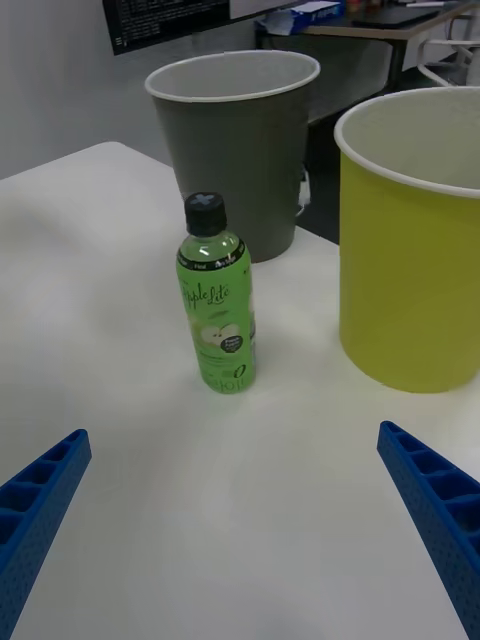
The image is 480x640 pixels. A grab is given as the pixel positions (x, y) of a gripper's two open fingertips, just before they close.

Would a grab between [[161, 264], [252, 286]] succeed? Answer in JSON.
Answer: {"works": false, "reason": "misses"}

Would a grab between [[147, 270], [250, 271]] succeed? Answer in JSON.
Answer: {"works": false, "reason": "misses"}

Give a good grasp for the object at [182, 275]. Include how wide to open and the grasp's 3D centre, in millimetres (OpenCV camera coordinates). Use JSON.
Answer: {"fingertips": [[161, 239], [256, 239]], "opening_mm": 75, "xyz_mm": [-22, -65, 306]}

